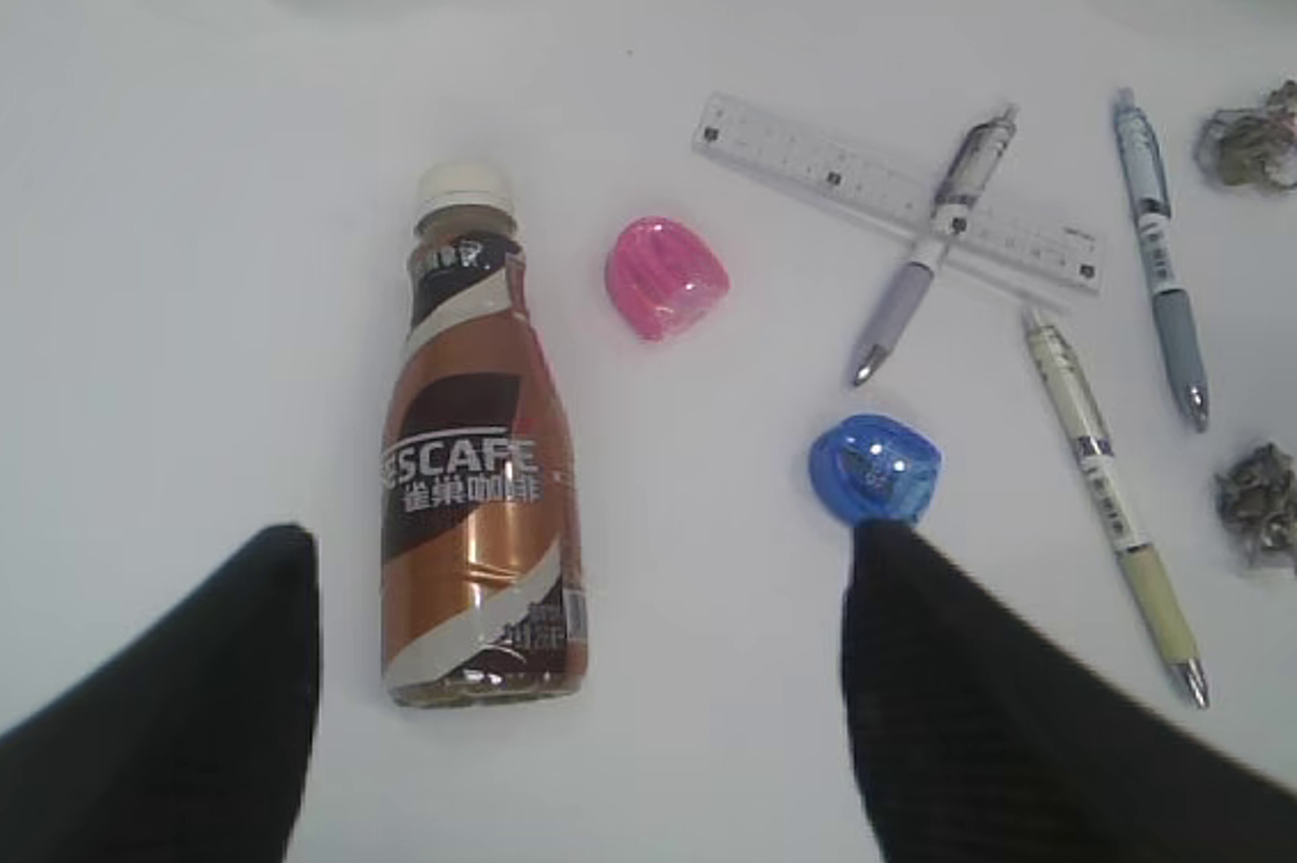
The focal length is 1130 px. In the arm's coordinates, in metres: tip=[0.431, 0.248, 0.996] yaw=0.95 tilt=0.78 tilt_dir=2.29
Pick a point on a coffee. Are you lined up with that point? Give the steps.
Coffee: at (483, 483)
Going straight down, the gripper lands at: (409, 702)
Offset right in the image ≈ 0.015 m
Offset up in the image ≈ 0.055 m
Image right, in the arm's axes = (cos(yaw), sin(yaw)) = (cos(0.95), sin(0.95)) = (0.582, 0.813)
Image up, in the arm's axes = (-sin(yaw), cos(yaw)) = (-0.813, 0.582)
Move = offset right * image right + offset up * image up = 0.015 * (0.582, 0.813) + 0.055 * (-0.813, 0.582) = (-0.036, 0.044) m
New position = tip + move = (0.431, 0.248) + (-0.036, 0.044) = (0.395, 0.292) m
Distance to move = sqrt((-0.036)^2 + 0.044^2) = 0.057 m
Lined up (within 0.02 m)? 0.057 >= 0.02, so no
